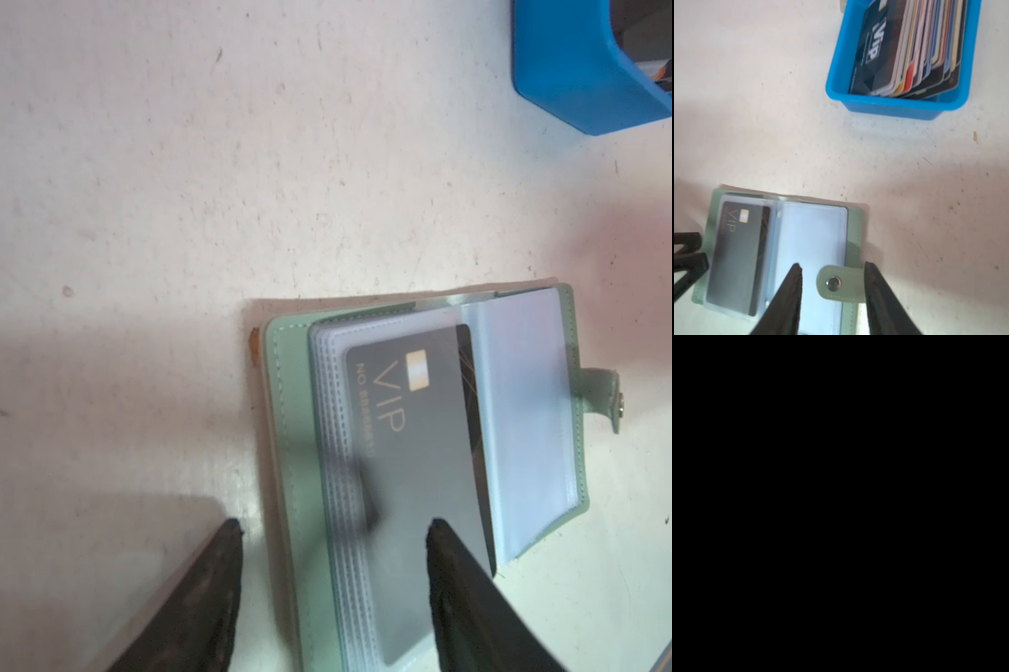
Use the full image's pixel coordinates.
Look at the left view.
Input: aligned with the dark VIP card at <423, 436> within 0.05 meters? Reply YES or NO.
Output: YES
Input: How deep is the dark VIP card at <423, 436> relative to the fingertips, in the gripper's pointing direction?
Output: 0.031 meters
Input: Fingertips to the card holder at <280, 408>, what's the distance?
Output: 0.035 meters
